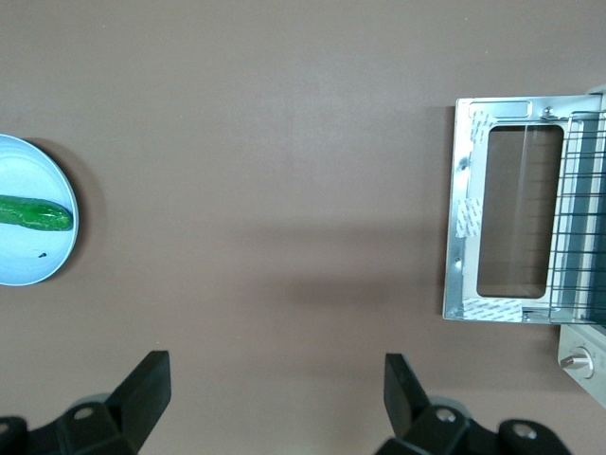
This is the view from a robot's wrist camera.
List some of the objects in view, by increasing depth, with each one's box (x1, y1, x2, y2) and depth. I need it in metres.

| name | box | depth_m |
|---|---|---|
| silver toaster oven | [443, 86, 606, 406] | 0.505 |
| green pepper | [0, 195, 73, 231] | 0.522 |
| light blue plate | [0, 135, 79, 286] | 0.568 |

